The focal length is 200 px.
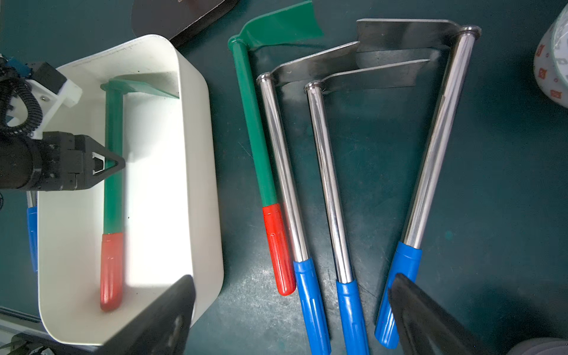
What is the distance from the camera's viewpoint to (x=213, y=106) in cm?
32.6

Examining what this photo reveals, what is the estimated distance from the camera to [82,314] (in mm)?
294

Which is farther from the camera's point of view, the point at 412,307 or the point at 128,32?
the point at 128,32

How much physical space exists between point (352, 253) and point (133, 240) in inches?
14.04

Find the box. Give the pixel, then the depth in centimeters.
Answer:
[159,184], 33.5 centimeters

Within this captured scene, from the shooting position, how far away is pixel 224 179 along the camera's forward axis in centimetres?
31.3

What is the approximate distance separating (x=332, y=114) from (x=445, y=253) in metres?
0.21

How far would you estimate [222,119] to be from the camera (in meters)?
0.32

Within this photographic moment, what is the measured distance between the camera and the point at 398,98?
0.863ft

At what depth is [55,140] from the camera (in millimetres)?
229

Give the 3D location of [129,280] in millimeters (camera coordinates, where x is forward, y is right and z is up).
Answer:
(335, -270, -168)

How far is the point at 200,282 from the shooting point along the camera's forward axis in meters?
0.24

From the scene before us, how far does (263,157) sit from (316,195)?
0.290 feet

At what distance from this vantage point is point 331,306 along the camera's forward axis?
0.874 ft

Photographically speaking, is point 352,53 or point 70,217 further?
point 70,217

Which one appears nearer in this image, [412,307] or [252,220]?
[412,307]

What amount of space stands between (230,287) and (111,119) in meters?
0.32

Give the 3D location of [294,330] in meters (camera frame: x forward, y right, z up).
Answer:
(0.274, 0.007, -0.202)
